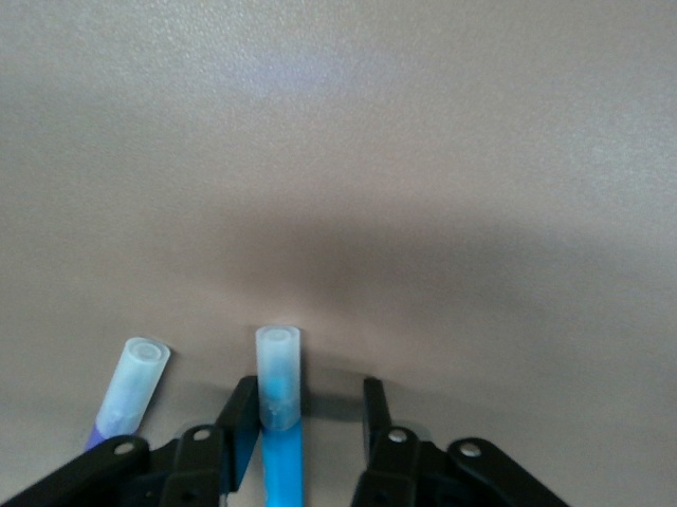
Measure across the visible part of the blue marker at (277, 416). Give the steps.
Physical span ~ 1.4 cm
Edge pixels: (261, 417), (301, 416)
Span in pixels = sqrt((301 - 261)**2 + (417 - 416)**2) = 40 px
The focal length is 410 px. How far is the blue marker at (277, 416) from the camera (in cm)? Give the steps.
Distance from the camera = focal length * physical span / span in pixels = 410 * 1.4 / 40 = 14.3 cm
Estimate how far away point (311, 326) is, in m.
0.150
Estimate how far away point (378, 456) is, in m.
0.107
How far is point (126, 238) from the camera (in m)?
0.141
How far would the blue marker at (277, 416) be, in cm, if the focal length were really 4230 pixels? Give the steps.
Distance from the camera = focal length * physical span / span in pixels = 4230 * 1.4 / 40 = 148.1 cm
